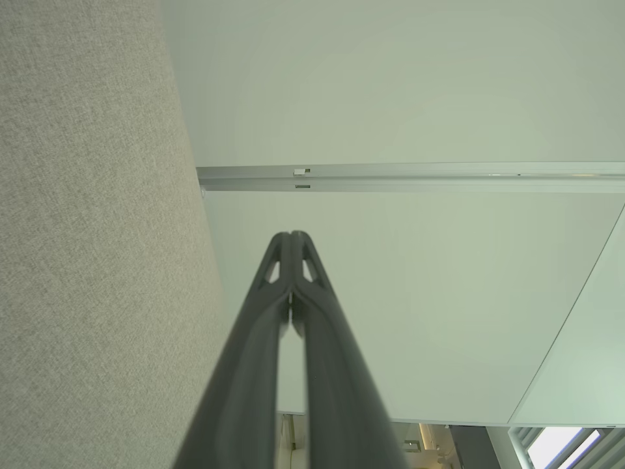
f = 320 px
Query: Say how far the point at 275,213 is from the metal rail seen at 443,176.
Result: 378 mm.
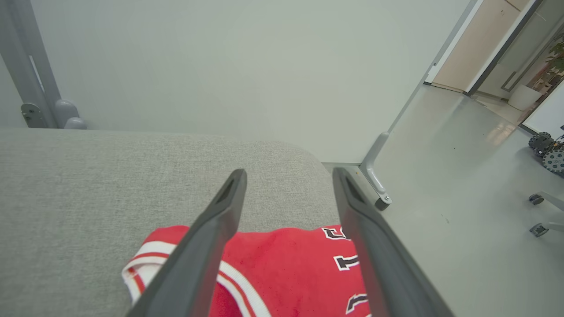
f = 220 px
Query: Say how far the point at 177,177 is from the point at 393,111.
Result: 765 mm.
